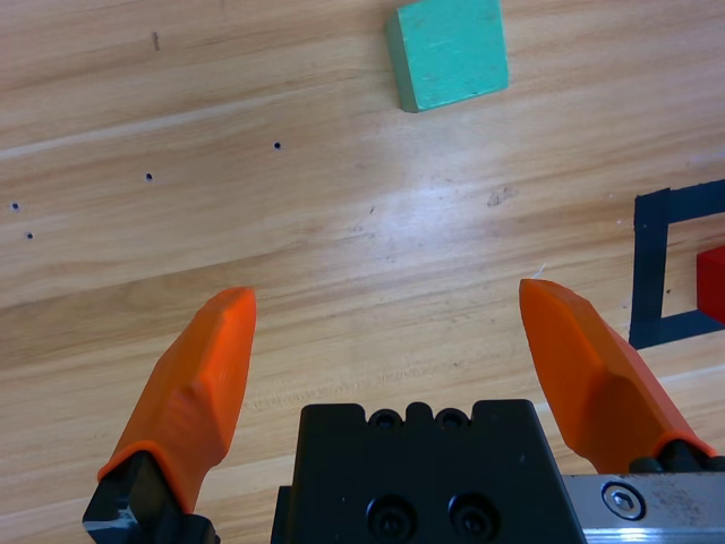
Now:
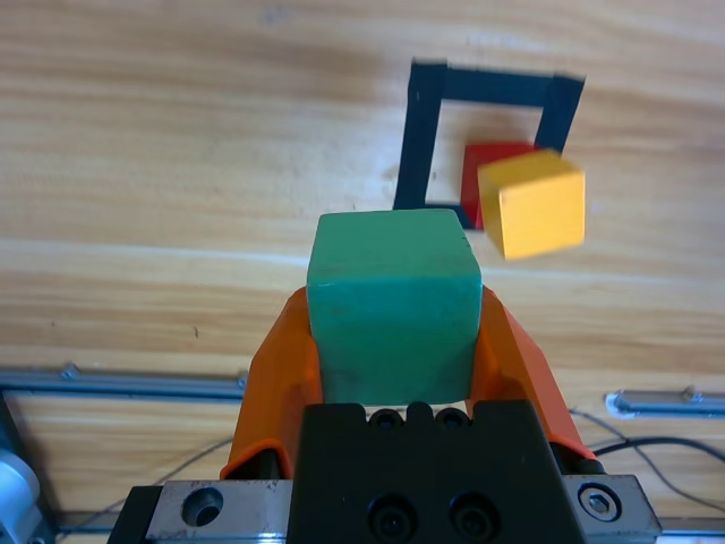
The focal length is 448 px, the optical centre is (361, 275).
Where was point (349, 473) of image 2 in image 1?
on the gripper
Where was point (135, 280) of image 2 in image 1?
hidden
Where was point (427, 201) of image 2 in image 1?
[663, 317]
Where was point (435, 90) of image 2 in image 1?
[661, 217]
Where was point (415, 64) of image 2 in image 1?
[638, 200]
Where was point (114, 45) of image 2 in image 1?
[358, 265]
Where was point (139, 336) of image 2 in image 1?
hidden
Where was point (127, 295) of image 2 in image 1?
hidden
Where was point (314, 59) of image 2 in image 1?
[542, 224]
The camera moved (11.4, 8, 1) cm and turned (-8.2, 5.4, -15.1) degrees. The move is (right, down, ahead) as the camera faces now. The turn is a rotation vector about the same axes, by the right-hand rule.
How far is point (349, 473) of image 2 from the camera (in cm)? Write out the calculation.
In image 1: it moves with the camera, so can't triangulate
Depth ≈ 6.8 cm
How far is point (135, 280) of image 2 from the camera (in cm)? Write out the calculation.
In image 1: hidden, so can't triangulate
Depth ≈ 31.3 cm
